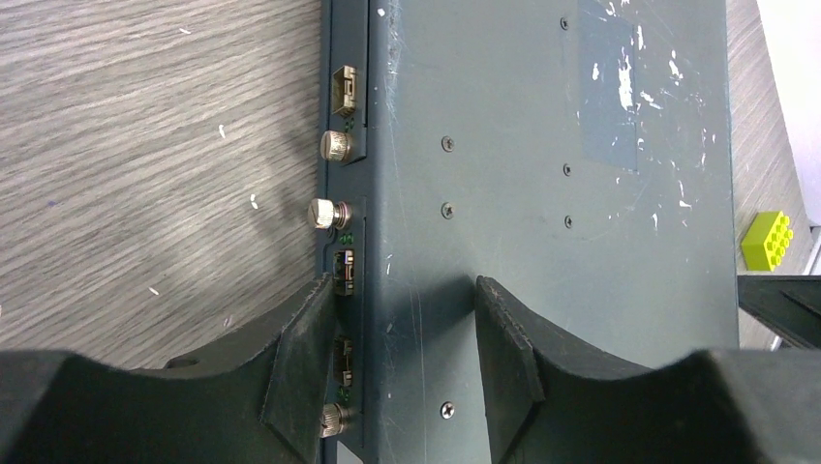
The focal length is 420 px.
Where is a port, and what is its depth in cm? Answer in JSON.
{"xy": [343, 82], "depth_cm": 14.2}
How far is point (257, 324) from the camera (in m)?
0.097
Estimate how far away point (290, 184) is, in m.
0.160
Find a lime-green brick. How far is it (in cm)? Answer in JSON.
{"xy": [765, 244], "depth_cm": 40.5}
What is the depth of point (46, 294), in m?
0.118
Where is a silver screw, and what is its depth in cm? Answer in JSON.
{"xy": [448, 408], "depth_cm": 14.3}
